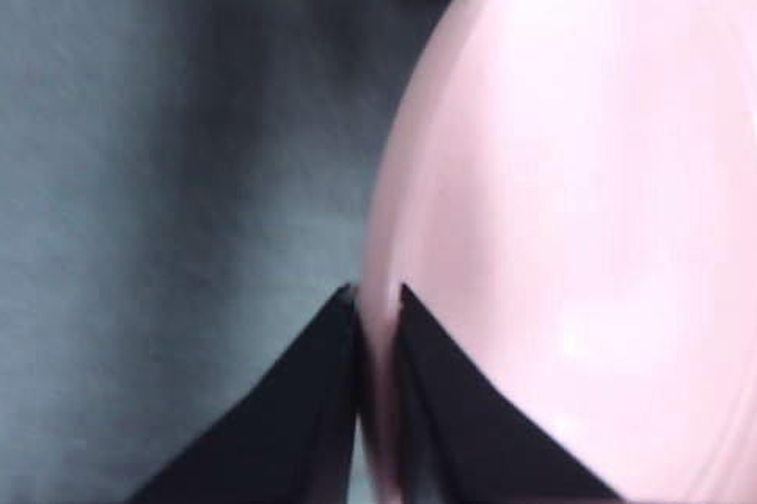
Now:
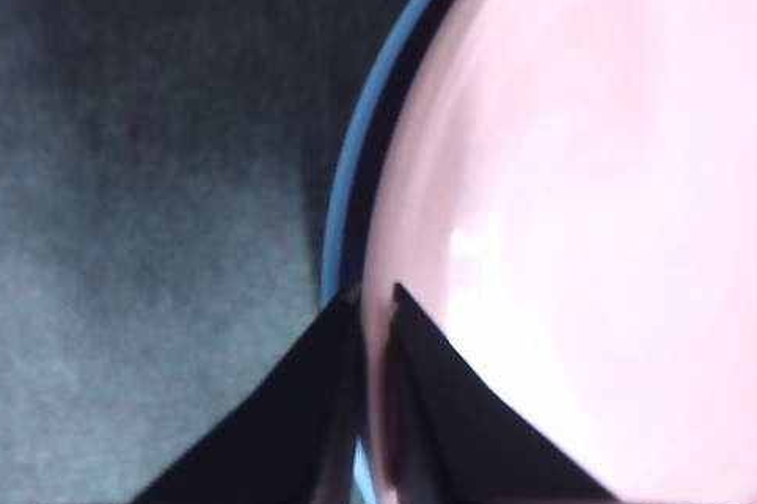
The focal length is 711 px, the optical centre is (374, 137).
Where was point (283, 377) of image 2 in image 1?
on the gripper
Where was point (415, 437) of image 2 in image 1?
on the gripper
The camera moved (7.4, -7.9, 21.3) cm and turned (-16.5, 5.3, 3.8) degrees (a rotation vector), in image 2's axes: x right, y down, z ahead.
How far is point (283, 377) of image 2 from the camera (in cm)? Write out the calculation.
In image 1: it moves with the camera, so can't triangulate
Depth by eye ≈ 9.1 cm
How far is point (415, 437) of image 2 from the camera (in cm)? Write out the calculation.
In image 1: it moves with the camera, so can't triangulate
Depth by eye ≈ 8.7 cm
